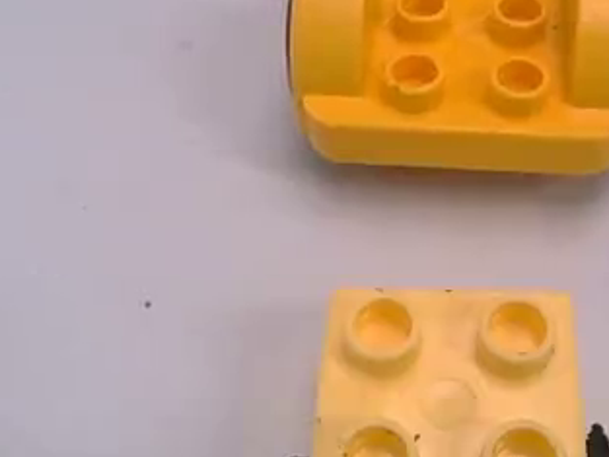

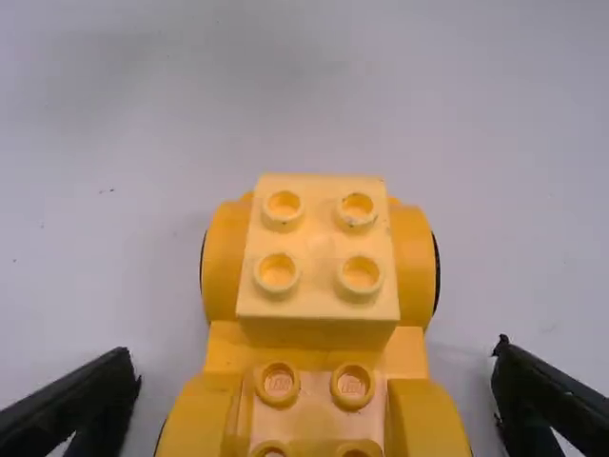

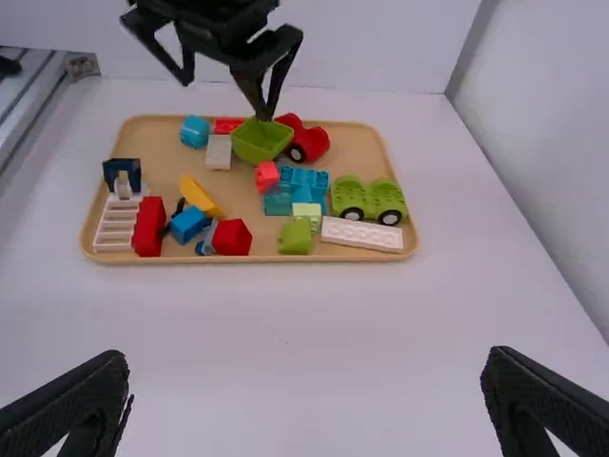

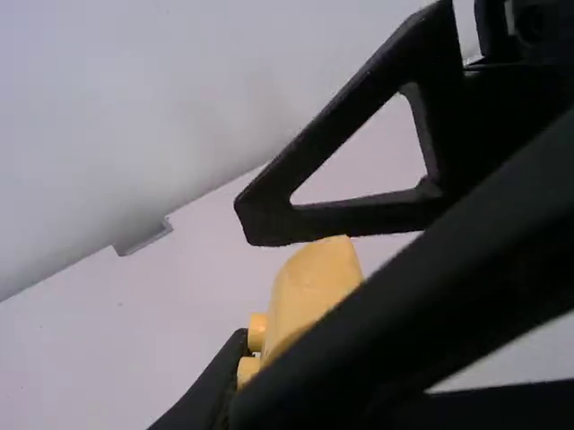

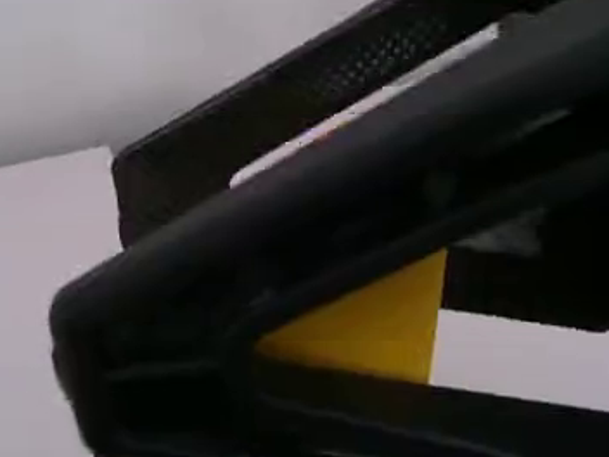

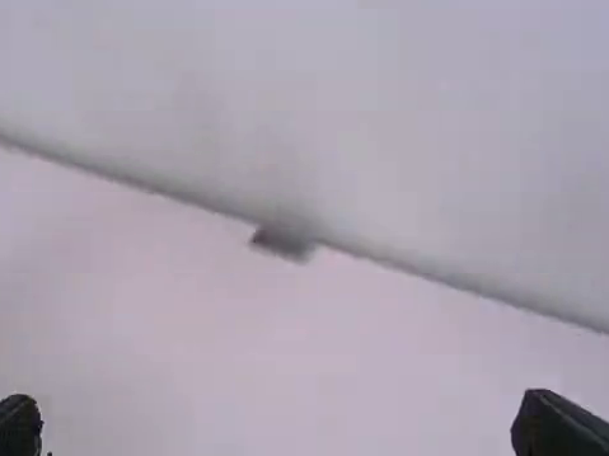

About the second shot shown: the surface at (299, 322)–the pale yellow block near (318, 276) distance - 0.010 m
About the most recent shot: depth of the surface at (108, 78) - 0.528 m
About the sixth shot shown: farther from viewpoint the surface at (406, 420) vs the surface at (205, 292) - The surface at (205, 292)
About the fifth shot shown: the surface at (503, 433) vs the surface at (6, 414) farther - The surface at (6, 414)
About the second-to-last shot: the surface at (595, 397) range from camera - 0.342 m
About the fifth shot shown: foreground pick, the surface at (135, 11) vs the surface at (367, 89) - The surface at (367, 89)
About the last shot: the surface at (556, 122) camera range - 0.382 m
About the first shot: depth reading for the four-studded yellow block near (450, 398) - 0.091 m
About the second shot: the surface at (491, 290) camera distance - 0.118 m
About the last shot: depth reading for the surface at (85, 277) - 0.492 m
